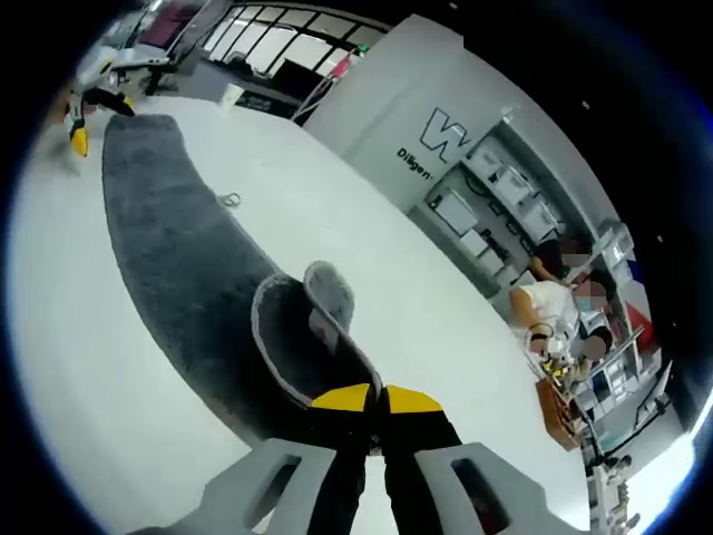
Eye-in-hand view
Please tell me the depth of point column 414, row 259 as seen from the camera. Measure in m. 0.645 meters
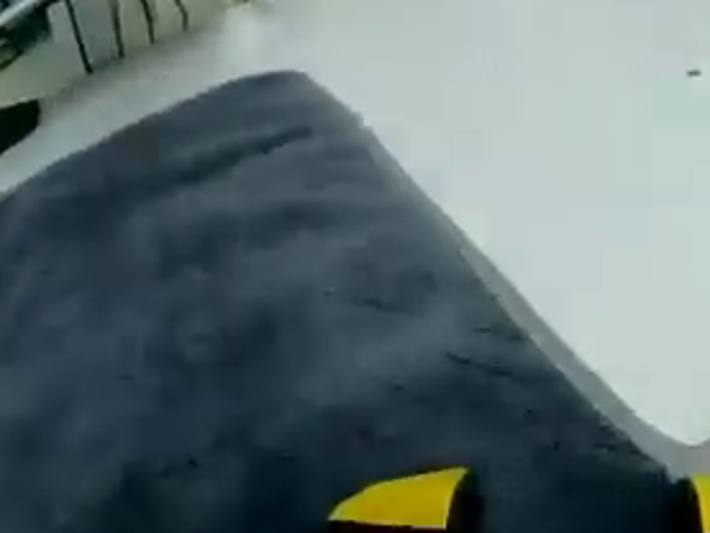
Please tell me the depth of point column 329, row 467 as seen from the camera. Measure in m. 0.138 meters
